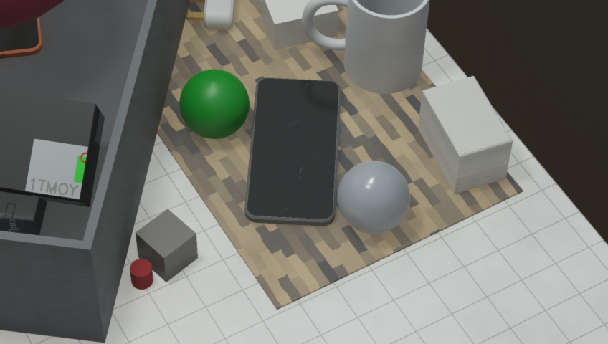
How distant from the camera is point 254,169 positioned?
1260 mm

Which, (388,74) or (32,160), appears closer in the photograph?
(32,160)

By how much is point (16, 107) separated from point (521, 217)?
0.403m

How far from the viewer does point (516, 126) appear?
6.554 feet

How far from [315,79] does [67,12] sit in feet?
0.750

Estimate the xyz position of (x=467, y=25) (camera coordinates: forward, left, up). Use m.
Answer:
(2.009, -0.209, 0.187)

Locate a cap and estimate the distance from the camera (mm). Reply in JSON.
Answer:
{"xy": [141, 274], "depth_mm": 1187}

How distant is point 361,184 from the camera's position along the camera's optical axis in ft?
3.919

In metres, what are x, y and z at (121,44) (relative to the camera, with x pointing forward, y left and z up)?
(1.348, 0.156, 0.110)

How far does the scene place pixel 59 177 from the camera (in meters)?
1.172

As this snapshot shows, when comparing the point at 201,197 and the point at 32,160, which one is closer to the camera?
the point at 32,160

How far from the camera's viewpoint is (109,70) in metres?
1.329

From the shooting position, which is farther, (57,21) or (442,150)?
(57,21)

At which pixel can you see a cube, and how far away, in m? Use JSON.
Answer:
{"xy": [167, 245], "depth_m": 1.185}

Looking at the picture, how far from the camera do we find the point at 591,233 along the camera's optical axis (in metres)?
1.239

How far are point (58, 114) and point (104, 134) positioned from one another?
112 millimetres

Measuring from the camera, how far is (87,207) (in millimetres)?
1240

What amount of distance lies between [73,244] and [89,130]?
0.129m

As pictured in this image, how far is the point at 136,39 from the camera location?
1.352m
